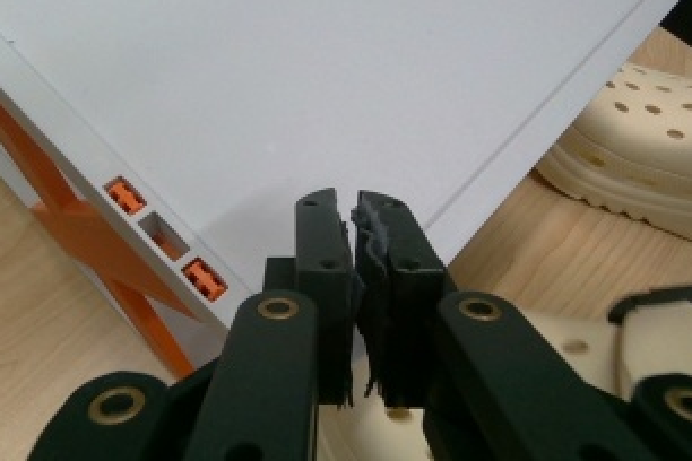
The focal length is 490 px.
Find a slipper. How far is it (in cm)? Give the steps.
Pixel: (663, 154)
Endpoints: (655, 223), (664, 72)
Span in pixels = √((664 - 655)² + (223 - 72)²) = 151 px
Real span ≈ 10.4 cm
Depth = focal length · real span / span in pixels = 490 · 10.4 / 151 = 33.7 cm
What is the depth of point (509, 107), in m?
0.144
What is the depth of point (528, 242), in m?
0.331
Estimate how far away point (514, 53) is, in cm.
15.5
